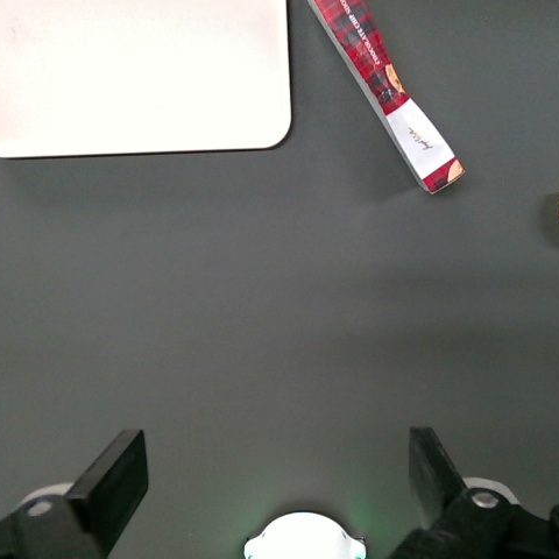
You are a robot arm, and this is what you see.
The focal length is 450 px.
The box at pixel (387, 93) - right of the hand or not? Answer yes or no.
Yes
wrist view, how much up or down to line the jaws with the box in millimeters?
201 millimetres up.
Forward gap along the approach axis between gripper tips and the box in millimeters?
Looks like 353 millimetres.
